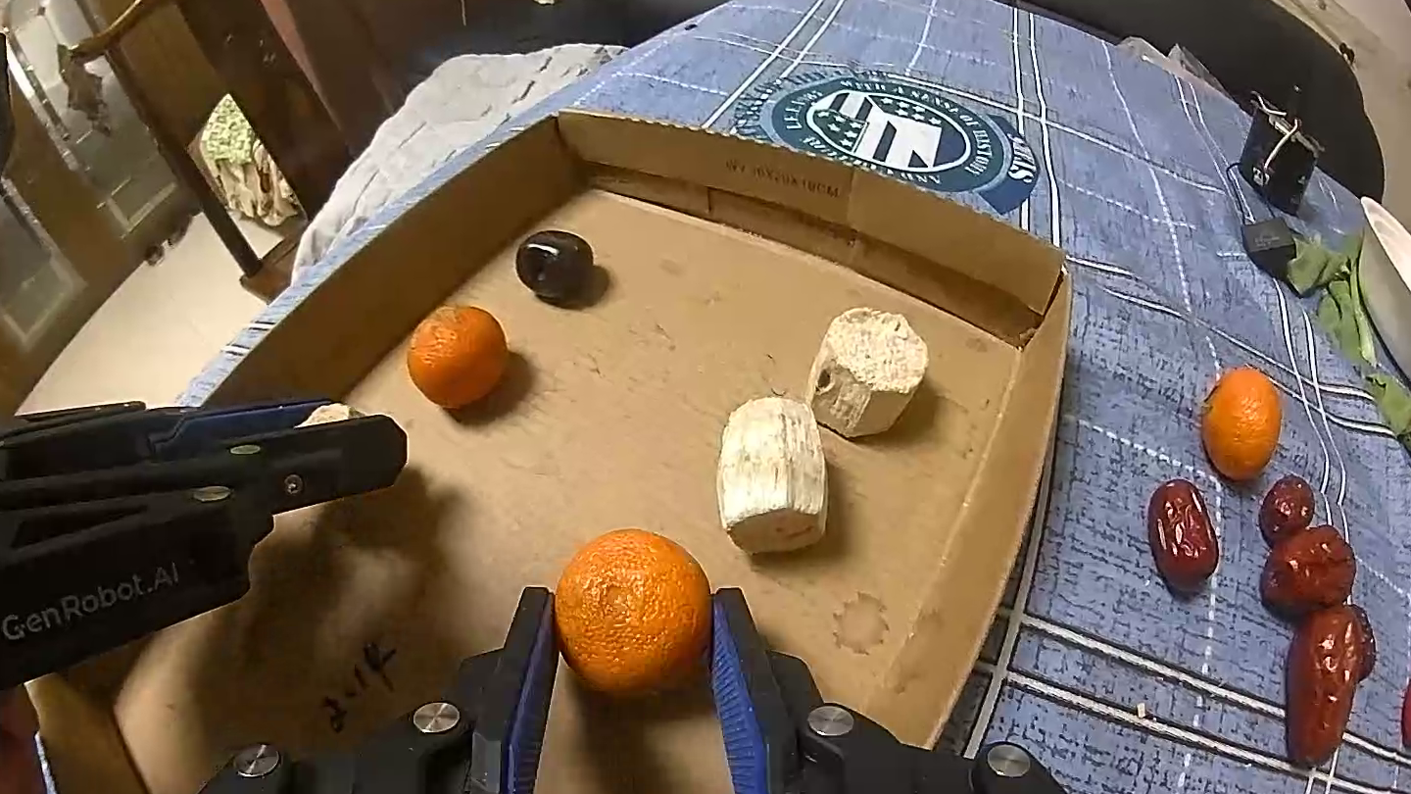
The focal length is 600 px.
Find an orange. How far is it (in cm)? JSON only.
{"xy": [632, 612], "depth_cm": 10.5}
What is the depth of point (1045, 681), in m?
0.110
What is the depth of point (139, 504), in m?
0.076
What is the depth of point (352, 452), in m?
0.134
